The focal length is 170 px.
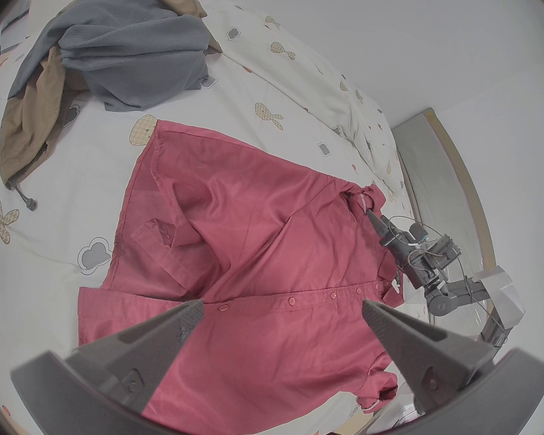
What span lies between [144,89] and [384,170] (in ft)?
2.412

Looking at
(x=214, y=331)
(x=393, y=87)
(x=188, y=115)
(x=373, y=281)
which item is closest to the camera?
(x=214, y=331)

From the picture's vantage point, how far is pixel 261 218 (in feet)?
0.763

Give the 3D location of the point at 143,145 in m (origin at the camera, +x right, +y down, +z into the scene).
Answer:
(-0.177, -0.099, 0.191)

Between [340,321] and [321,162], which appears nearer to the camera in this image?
[340,321]

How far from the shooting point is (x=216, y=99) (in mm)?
282

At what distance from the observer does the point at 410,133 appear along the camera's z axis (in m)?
0.933

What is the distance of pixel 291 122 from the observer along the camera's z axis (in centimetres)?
39.3

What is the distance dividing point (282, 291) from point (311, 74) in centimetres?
57.5

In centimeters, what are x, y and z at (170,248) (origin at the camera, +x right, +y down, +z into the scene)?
(-11.4, 3.5, 17.3)

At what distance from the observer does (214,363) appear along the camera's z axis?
0.498 feet

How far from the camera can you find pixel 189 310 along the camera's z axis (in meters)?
0.079

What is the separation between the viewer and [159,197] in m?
0.184

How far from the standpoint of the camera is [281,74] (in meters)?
0.399

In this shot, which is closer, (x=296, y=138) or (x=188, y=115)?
(x=188, y=115)

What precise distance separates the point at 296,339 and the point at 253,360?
7.2 centimetres

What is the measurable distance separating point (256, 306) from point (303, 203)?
6.41 inches

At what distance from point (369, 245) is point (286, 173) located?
0.965 feet

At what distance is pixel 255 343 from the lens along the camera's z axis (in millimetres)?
186

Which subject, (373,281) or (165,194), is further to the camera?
(373,281)

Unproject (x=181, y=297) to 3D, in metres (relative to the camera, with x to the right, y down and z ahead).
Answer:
(-0.098, 0.085, 0.160)

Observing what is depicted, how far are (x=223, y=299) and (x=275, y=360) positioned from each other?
0.120 m

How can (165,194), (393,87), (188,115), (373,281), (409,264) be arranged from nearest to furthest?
1. (165,194)
2. (188,115)
3. (409,264)
4. (373,281)
5. (393,87)
